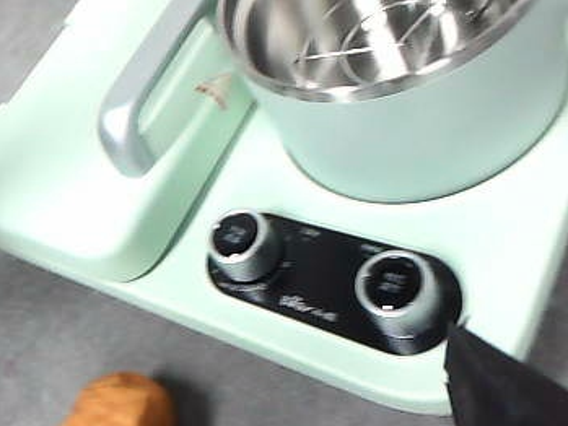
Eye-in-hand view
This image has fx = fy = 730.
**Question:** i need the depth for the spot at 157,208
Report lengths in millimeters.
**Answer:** Maybe 390 mm.

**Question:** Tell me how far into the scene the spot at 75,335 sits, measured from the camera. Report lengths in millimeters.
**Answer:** Somewhere near 468 mm.

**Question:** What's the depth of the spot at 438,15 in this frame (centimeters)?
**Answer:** About 36.2 cm from the camera.

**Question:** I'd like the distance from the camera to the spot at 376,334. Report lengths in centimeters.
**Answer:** The spot at 376,334 sits about 33.4 cm away.

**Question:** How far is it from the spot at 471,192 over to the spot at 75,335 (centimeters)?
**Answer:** They're about 26.3 cm apart.

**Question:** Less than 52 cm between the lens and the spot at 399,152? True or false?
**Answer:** True.

